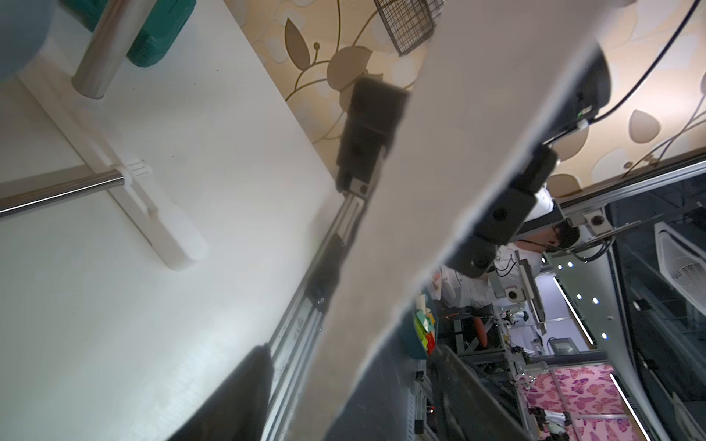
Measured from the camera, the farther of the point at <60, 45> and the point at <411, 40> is the point at <411, 40>.
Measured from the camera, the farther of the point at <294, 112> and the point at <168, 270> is the point at <294, 112>.
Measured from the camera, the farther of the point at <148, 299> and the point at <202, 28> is the point at <202, 28>.
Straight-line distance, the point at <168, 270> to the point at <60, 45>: 27.7 centimetres.
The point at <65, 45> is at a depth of 29.3 centimetres.
